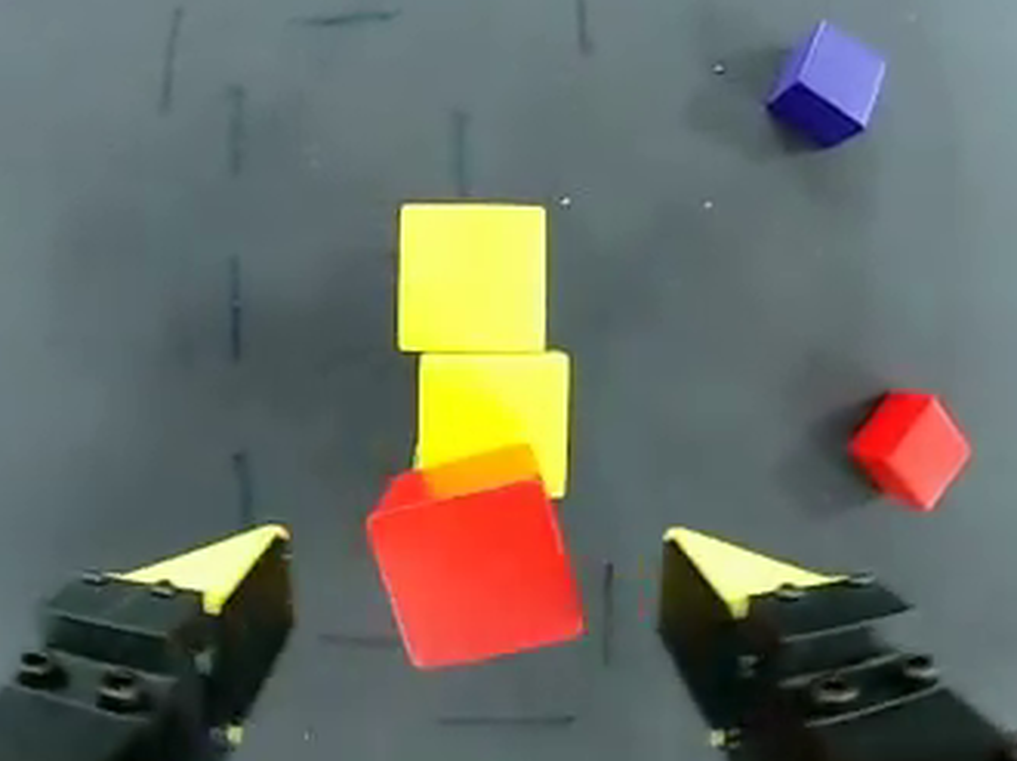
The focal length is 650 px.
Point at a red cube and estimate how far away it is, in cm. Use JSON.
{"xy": [479, 577], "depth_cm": 10.0}
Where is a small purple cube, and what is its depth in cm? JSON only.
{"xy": [827, 90], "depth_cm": 18.6}
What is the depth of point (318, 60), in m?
0.225
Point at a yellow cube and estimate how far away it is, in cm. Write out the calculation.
Position in the image: (473, 260)
Opposite edges: (473, 204), (473, 352)
Size in pixels = 352 - 204 = 148 px
Real size ~ 3.0 cm
Distance = focal length * real size / size in pixels = 650 * 3.0 / 148 = 13.2 cm
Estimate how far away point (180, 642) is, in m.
0.066
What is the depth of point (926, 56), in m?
0.216
